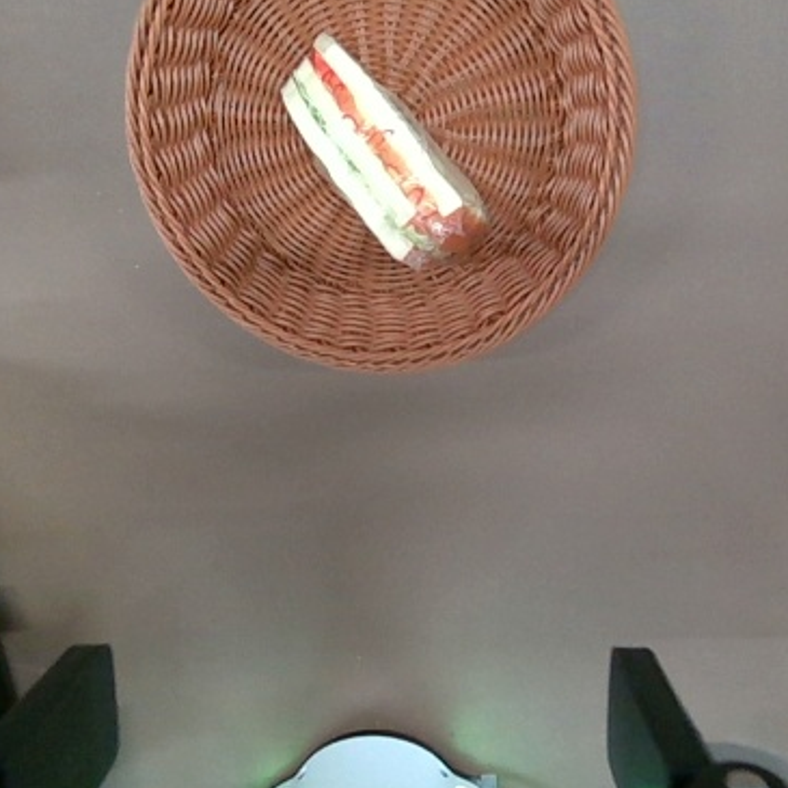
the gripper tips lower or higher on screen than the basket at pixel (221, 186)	Lower
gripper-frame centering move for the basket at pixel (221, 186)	Left: 119 mm / up: 119 mm
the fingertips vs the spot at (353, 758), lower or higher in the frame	Higher
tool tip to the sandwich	333 mm
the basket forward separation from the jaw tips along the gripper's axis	394 mm
